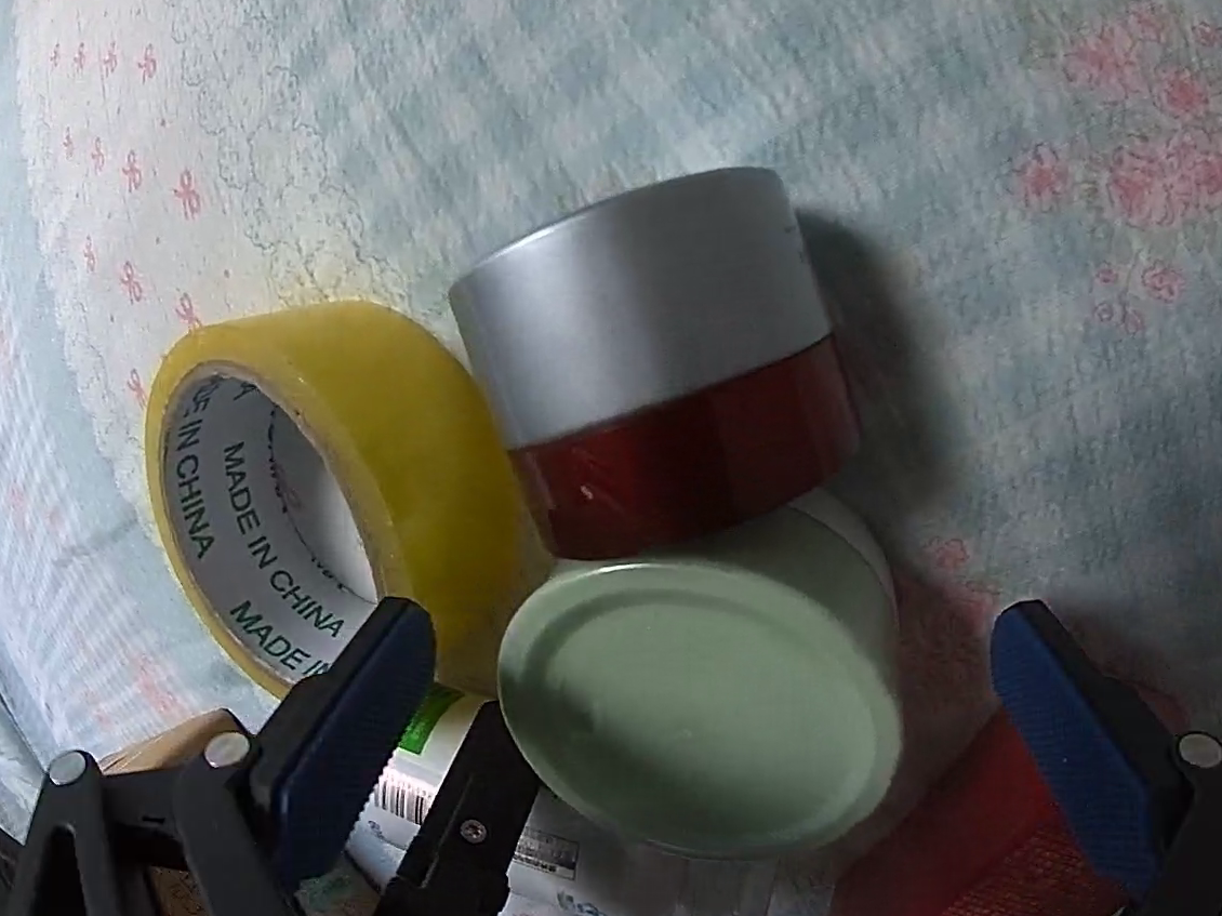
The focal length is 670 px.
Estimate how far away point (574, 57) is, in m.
0.111
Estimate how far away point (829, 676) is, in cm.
9.1
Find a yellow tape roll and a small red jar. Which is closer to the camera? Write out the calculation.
Yellow tape roll: at (343, 394), depth: about 10.9 cm
Small red jar: at (650, 345), depth: about 7.6 cm
Depths: 7.6 < 10.9
Answer: small red jar
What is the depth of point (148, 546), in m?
0.196
